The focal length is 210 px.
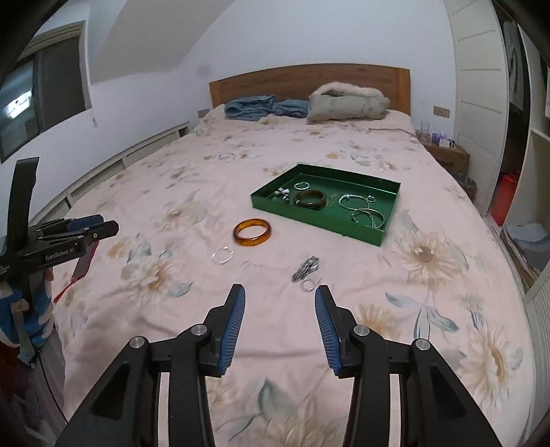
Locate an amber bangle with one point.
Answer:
(253, 232)

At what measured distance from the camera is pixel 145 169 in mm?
1001

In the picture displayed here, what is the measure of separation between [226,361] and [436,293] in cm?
30.6

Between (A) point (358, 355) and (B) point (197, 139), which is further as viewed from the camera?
(B) point (197, 139)

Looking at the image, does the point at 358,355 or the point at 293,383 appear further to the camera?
the point at 293,383

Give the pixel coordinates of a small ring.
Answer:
(308, 284)

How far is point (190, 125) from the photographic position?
2131 mm

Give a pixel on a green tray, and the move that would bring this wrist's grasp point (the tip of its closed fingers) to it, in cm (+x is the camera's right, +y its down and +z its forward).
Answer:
(358, 228), offset (13.5, -4.6, 22.5)

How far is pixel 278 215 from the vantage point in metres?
0.456

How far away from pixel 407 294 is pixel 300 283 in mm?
160

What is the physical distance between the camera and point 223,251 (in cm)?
38.3

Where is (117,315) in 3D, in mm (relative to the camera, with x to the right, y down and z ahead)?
(-289, 144, 273)

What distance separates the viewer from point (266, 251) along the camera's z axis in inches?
14.52

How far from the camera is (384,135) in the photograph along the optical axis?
3.224 ft

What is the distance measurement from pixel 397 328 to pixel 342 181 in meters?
0.427

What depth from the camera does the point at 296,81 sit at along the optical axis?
4.876ft

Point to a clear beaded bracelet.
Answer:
(222, 256)

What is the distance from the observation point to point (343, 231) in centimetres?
37.6

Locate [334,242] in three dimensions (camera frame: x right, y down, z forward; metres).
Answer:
(0.096, 0.015, 0.368)

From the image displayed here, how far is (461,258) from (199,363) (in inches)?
16.24

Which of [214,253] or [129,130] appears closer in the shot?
[214,253]

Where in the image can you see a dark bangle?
(310, 199)

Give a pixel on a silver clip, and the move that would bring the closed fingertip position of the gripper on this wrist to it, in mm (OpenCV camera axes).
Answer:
(306,266), offset (41, 14, 202)
